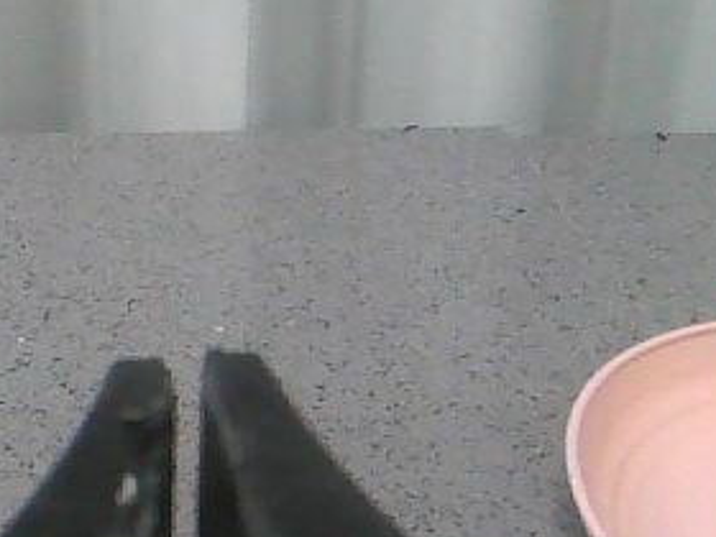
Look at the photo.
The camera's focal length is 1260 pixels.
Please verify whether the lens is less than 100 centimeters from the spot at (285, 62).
yes
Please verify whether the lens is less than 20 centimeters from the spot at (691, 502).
no
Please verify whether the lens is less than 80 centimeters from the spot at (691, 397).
yes
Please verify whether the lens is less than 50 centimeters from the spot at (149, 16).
no
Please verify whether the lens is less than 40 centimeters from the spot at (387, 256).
no
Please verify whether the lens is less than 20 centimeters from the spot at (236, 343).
no
